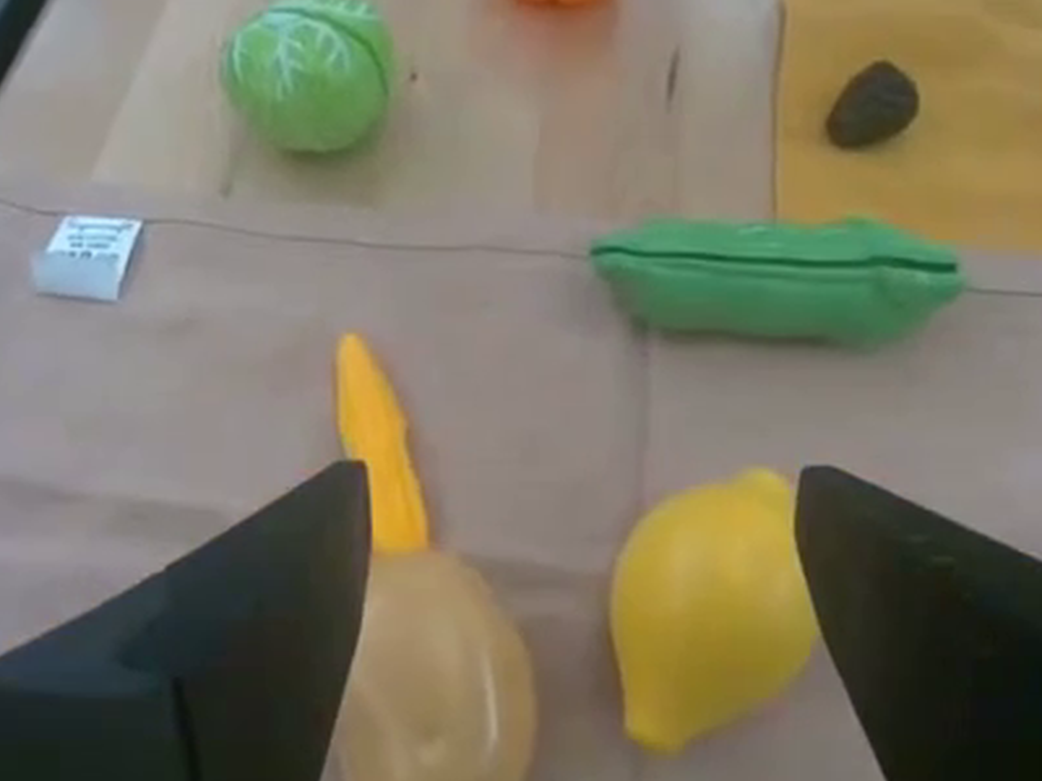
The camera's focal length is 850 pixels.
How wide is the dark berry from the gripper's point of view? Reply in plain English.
Somewhere near 0.03 m.
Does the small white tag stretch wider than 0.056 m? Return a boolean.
False
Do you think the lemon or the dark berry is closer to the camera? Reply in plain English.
The lemon is the nearer one.
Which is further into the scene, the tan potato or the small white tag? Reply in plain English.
The small white tag, by depth.
